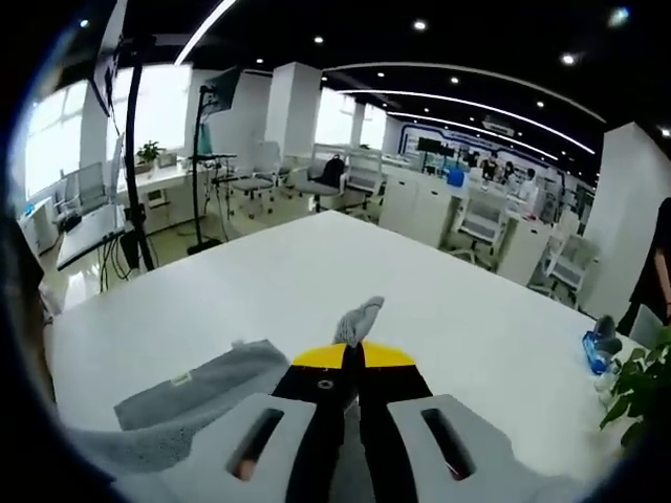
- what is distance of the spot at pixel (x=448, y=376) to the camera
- Looks like 31.0 centimetres.
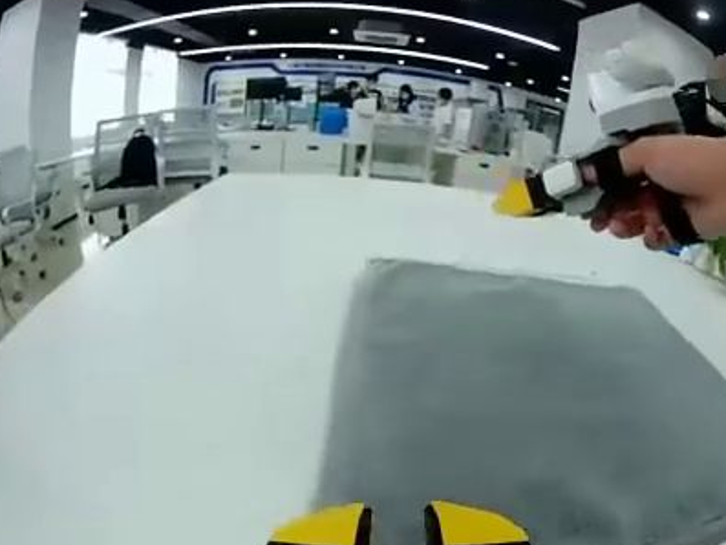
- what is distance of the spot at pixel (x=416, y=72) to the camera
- Looks like 563.4 centimetres.
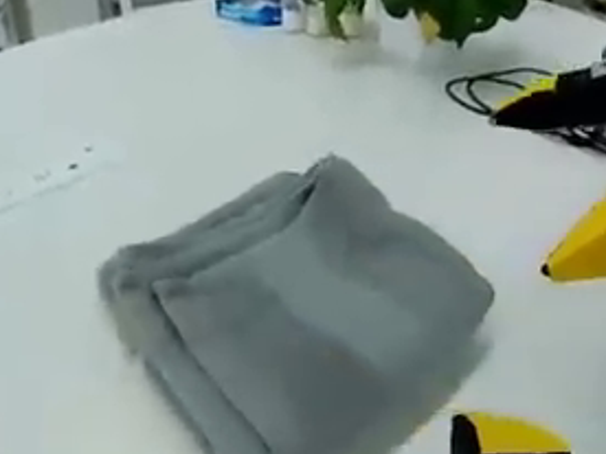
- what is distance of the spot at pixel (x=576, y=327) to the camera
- Looks like 28.8 centimetres.
